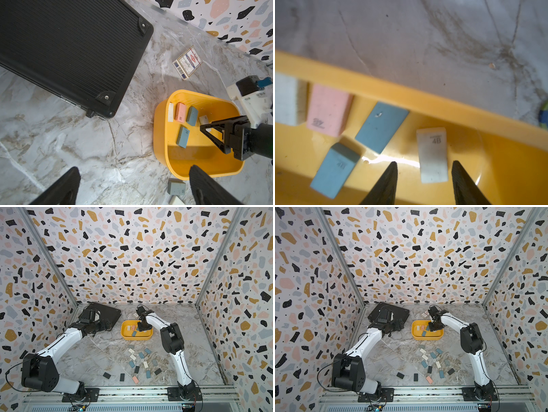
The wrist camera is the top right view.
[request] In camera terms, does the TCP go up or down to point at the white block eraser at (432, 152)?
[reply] To line up on the white block eraser at (432, 152), the camera view shows the gripper should go up.
